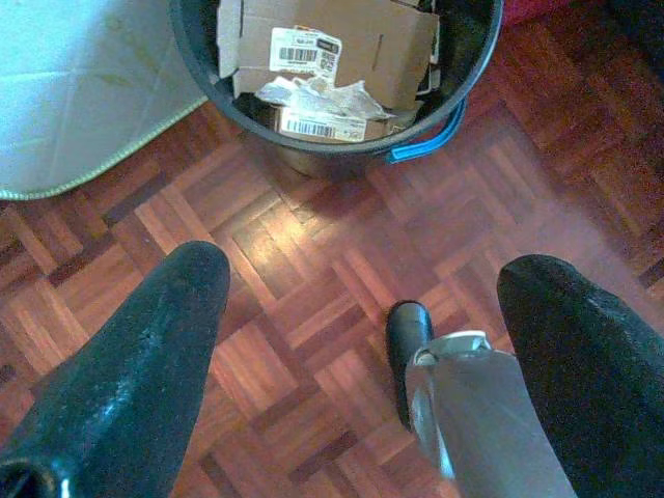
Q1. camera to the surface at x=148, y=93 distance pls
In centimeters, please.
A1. about 53 centimeters

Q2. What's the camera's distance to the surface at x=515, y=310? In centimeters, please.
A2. about 10 centimeters

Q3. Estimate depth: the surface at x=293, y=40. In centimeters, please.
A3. about 46 centimeters

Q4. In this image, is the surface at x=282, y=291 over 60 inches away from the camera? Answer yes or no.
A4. no

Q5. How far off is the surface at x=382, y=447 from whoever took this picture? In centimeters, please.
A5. about 61 centimeters

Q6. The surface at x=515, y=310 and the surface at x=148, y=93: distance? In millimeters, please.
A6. about 562 millimeters

